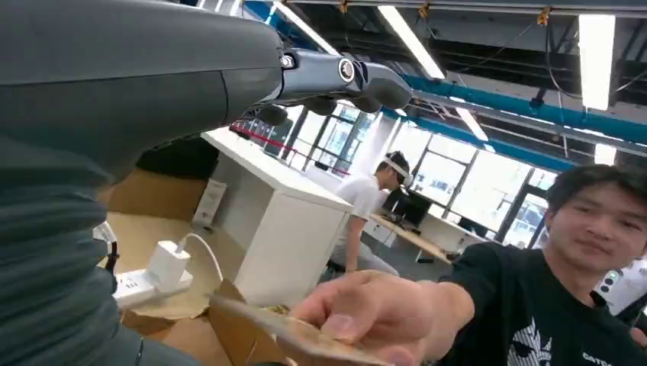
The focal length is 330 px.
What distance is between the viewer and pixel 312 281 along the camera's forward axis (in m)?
0.706

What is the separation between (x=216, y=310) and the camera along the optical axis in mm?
396
